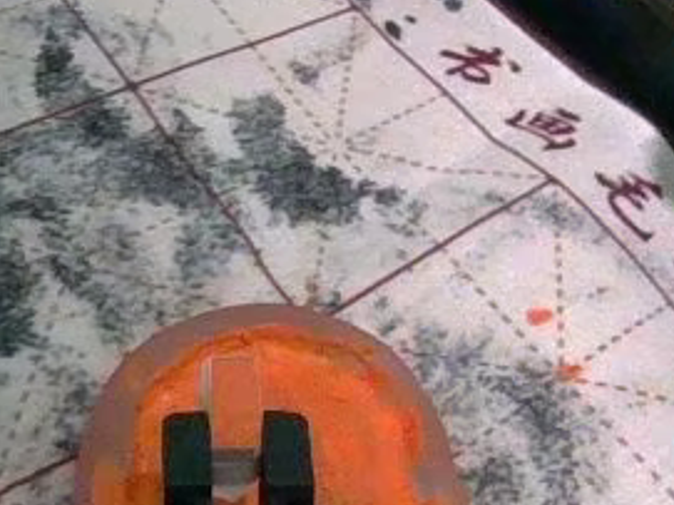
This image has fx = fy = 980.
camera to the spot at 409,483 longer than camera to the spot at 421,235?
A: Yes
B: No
B
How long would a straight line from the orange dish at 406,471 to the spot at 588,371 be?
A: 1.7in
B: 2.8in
B
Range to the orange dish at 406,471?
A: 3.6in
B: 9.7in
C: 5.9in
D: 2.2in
B
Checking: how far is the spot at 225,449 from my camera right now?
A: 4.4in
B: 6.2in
B
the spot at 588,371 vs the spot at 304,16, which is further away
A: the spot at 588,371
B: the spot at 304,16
B
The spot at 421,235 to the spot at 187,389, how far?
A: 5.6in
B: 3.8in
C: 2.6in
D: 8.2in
B
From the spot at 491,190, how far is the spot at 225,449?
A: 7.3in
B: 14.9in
A
